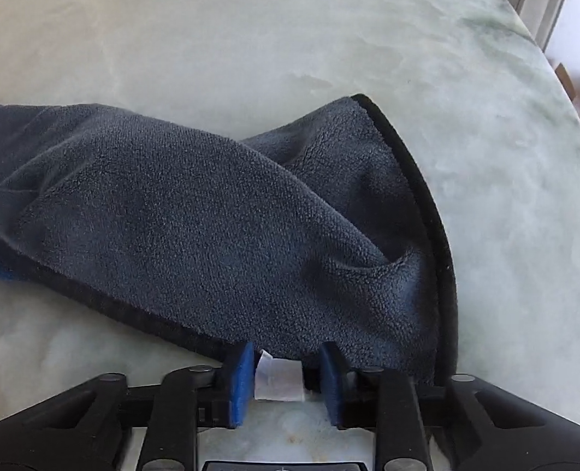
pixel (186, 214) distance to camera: 18.4 cm.
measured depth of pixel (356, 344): 17.0 cm.
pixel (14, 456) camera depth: 5.0 cm.
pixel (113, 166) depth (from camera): 18.5 cm.
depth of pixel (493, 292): 19.1 cm.
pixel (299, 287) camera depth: 18.1 cm.
